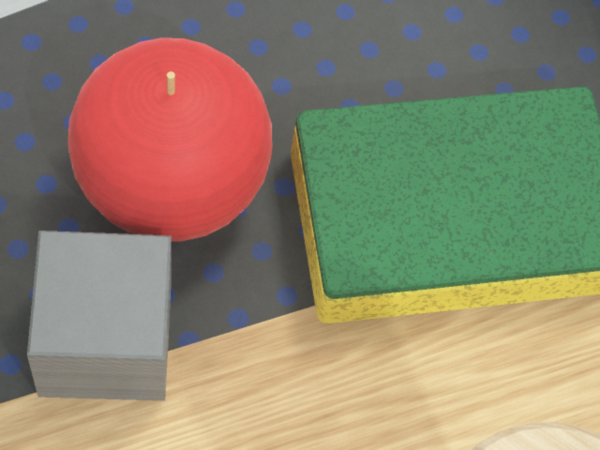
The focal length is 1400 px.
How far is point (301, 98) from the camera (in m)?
0.529
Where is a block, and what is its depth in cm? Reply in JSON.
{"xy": [100, 316], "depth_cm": 43.9}
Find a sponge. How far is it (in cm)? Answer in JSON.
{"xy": [449, 202], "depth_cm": 48.2}
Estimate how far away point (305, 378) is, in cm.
48.1
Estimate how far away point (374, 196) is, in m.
0.480
